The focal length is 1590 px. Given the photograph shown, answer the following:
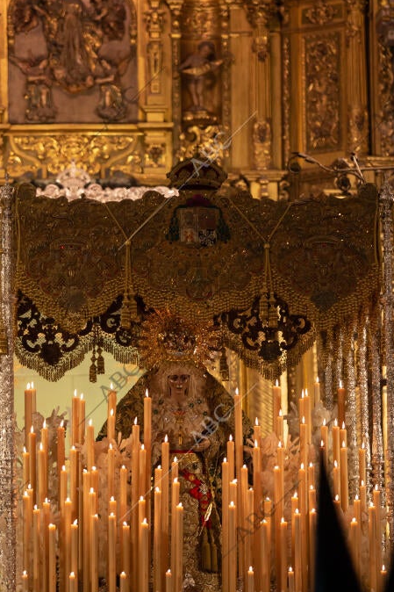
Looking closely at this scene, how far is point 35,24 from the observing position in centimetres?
1519

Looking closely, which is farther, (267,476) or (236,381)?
(236,381)

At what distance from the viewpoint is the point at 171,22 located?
49.6 feet

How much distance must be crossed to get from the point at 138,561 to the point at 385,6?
7235mm

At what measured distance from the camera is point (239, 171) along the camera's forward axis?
48.6 ft

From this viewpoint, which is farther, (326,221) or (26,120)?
(26,120)

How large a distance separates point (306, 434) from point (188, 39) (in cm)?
697

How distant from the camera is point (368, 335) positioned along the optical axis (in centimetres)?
935

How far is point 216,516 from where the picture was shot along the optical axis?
9623 mm

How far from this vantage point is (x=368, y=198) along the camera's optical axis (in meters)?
9.10

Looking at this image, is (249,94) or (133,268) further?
(249,94)

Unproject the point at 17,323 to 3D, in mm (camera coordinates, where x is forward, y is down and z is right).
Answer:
(9077, 158, -1024)

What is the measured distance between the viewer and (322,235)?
9004 mm

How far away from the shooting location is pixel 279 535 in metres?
8.91

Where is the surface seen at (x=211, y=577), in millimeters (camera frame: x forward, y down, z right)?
(9446, 1677, 89)

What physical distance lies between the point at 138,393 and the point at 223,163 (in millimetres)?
5210

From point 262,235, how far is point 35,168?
243 inches

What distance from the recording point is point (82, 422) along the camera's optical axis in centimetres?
931

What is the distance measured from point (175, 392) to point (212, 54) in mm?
6025

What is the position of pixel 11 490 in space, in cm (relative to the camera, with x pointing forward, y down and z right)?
(874, 107, -102)

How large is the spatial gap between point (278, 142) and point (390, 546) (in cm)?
685
